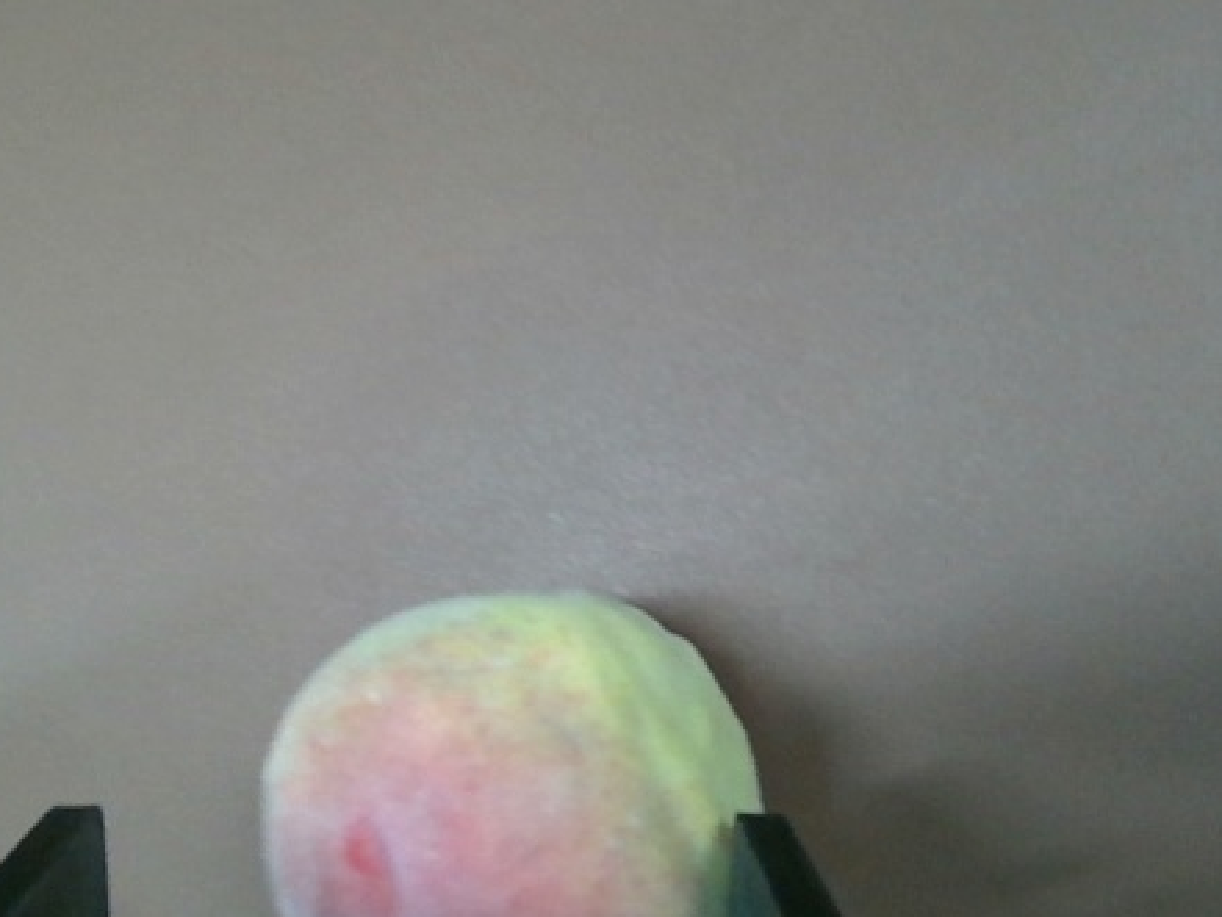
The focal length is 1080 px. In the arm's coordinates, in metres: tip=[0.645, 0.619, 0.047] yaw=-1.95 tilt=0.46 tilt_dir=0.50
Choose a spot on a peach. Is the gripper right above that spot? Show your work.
Peach: pixel (511, 824)
Spot straight below the gripper: (429, 835)
Offset right in the picture ≈ 0.018 m
Offset up in the picture ≈ 0.005 m
Picture right, in the arm's axes = (cos(yaw), sin(yaw)) = (cos(-1.95), sin(-1.95)) = (-0.370, -0.929)
Picture up, in the arm's axes = (-sin(yaw), cos(yaw)) = (0.929, -0.370)
Move = offset right * picture right + offset up * picture up = 0.018 * (-0.370, -0.929) + 0.005 * (0.929, -0.370) = (-0.002, -0.019) m
New position = tip + move = (0.645, 0.619) + (-0.002, -0.019) = (0.643, 0.600) m
Length of the move = sqrt((-0.002)^2 + (-0.019)^2) = 0.019 m
Lined up (within 0.02 m)? 0.019 < 0.02, so yes
